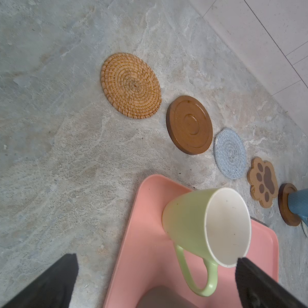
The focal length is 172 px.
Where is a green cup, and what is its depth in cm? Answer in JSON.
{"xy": [199, 221], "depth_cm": 19.0}
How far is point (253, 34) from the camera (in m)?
0.464
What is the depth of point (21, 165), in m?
0.197
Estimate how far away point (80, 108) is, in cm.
24.2
